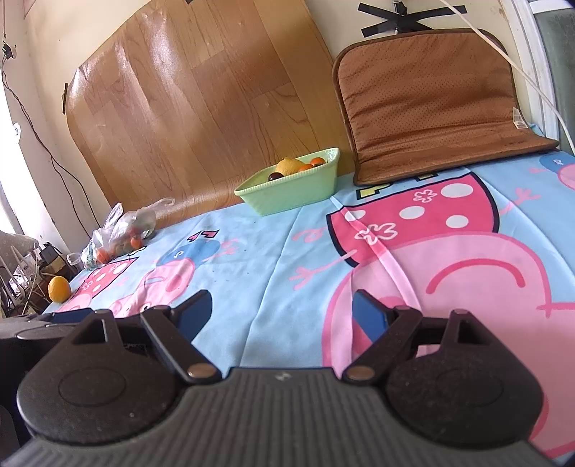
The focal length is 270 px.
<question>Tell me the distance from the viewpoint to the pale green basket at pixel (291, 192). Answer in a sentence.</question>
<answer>The picture puts the pale green basket at pixel (291, 192) at a depth of 0.393 metres.</answer>
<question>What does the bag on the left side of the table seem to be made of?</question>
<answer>Clear plastic</answer>
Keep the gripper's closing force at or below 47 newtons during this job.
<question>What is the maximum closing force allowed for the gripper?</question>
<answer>47 newtons</answer>
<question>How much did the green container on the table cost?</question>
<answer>I can't tell its price from the photo.</answer>
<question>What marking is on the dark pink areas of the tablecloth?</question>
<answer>Pale pink spots</answer>
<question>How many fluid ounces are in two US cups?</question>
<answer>There are 16 US fluid ounces in two US cups.</answer>
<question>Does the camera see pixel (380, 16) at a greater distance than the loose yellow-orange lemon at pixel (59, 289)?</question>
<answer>no</answer>
